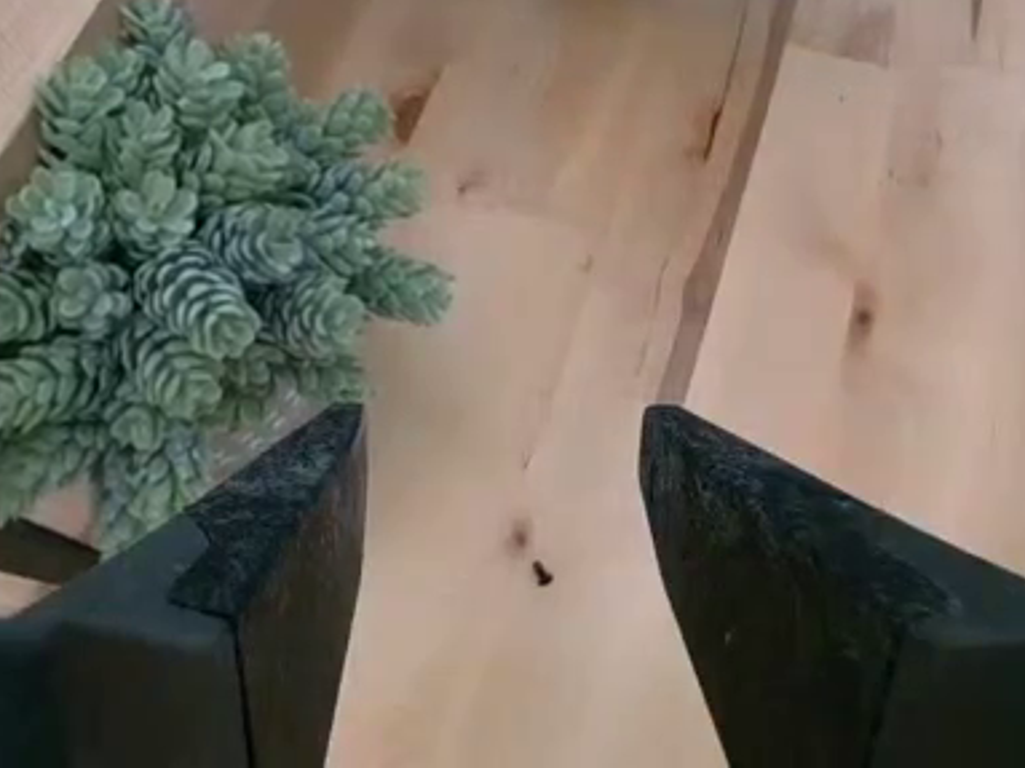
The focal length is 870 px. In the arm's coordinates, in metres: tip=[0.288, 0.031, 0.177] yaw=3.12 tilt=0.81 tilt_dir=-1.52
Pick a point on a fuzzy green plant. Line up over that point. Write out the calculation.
Fuzzy green plant: pixel (185, 282)
Spot straight below the gripper: (512, 610)
Offset right in the picture ~ -0.067 m
Offset up in the picture ~ 0.053 m
Picture right, in the arm's axes = (cos(yaw), sin(yaw)) = (cos(3.12), sin(3.12)) = (-1.000, 0.022)
Picture up, in the arm's axes = (-sin(yaw), cos(yaw)) = (-0.022, -1.000)
Move = offset right * picture right + offset up * picture up = -0.067 * (-1.000, 0.022) + 0.053 * (-0.022, -1.000) = (0.066, -0.054) m
New position = tip + move = (0.288, 0.031) + (0.066, -0.054) = (0.354, -0.023) m
Length of the move = sqrt(0.066**2 + (-0.054)**2) = 0.085 m
Lined up to begin with (within 0.02 m)? 0.085 >= 0.02, so no
